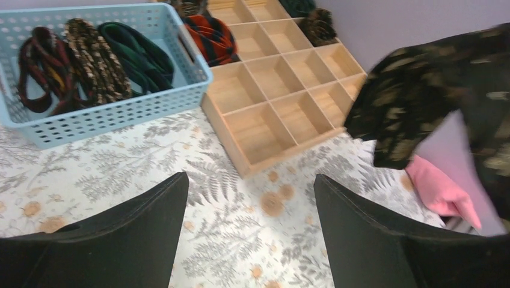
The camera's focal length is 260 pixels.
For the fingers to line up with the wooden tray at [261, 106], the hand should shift 1cm right.
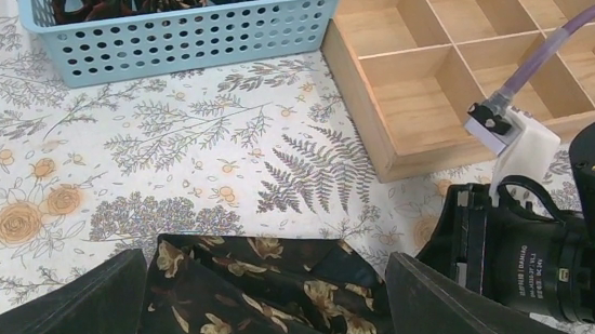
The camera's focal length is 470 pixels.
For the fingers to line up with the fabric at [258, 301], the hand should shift 1cm left.
